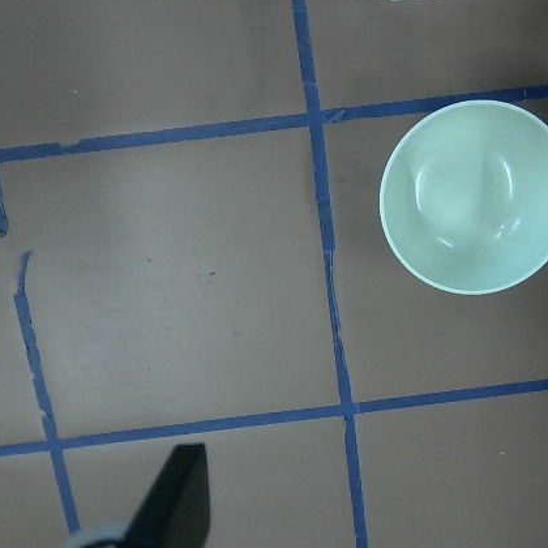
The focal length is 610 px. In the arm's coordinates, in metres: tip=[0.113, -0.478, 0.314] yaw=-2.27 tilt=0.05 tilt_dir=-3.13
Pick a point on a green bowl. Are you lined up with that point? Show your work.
Green bowl: at (475, 198)
Spot straight below the gripper: (345, 247)
Offset right in the picture: about 0.101 m
Offset up in the picture: about 0.035 m
Picture right, in the arm's axes = (cos(yaw), sin(yaw)) = (cos(-2.27), sin(-2.27)) = (-0.644, -0.765)
Picture up, in the arm's axes = (-sin(yaw), cos(yaw)) = (0.765, -0.644)
Move = offset right * picture right + offset up * picture up = 0.101 * (-0.644, -0.765) + 0.035 * (0.765, -0.644) = (-0.038, -0.100) m
Goal = tip + move = (0.113, -0.478) + (-0.038, -0.100) = (0.075, -0.578) m
Distance to move = sqrt((-0.038)^2 + (-0.100)^2) = 0.107 m
Lined up (within 0.02 m)? 0.107 >= 0.02, so no
